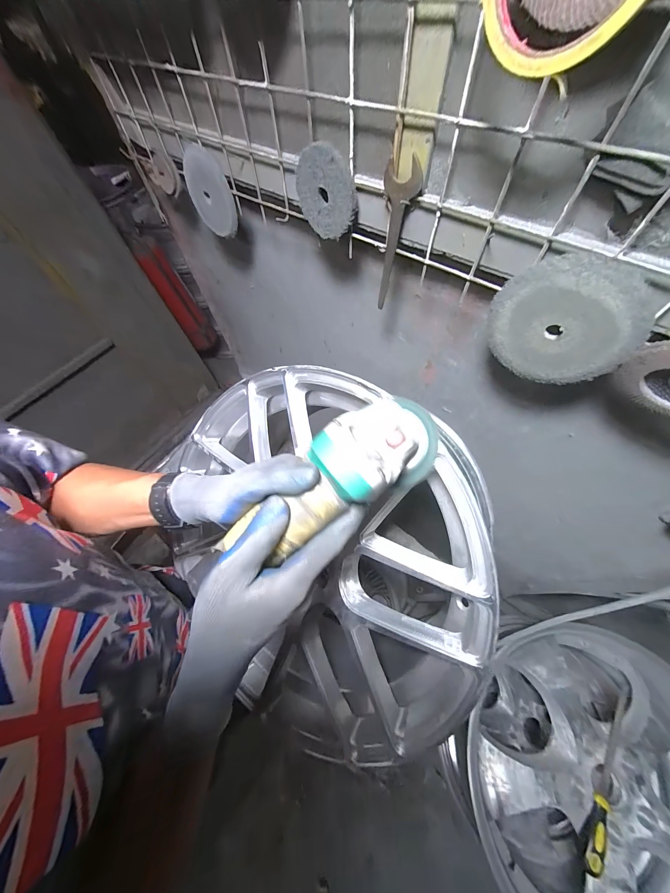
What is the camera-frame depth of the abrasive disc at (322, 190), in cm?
33.0
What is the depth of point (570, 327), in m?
0.273
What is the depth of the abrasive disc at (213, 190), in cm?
43.8
